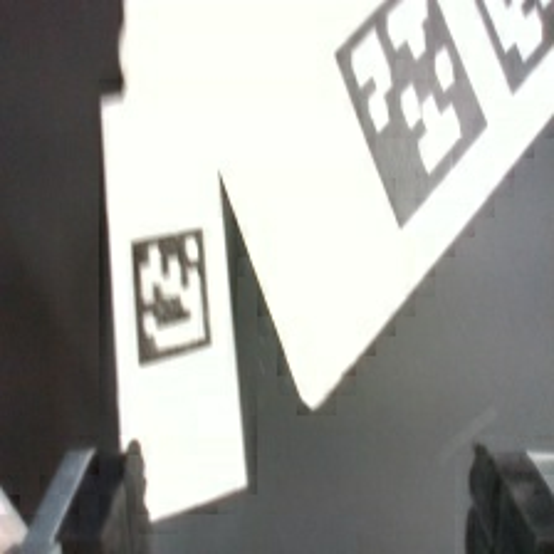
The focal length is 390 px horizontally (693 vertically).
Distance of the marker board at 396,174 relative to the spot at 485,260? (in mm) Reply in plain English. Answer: Straight-line distance, the spot at 485,260 to the marker board at 396,174: 39mm.
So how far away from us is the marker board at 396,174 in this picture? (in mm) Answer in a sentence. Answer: The z-distance from the camera to the marker board at 396,174 is 152mm.
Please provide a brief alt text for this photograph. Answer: White pieces bearing square printed codes on a dark surface.
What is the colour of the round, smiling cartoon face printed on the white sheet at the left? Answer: It is a square black-and-white marker, not a face.
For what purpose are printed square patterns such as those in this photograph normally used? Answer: Helping cameras determine position and orientation.
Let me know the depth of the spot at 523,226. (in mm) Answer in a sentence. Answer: The depth of the spot at 523,226 is 156mm.
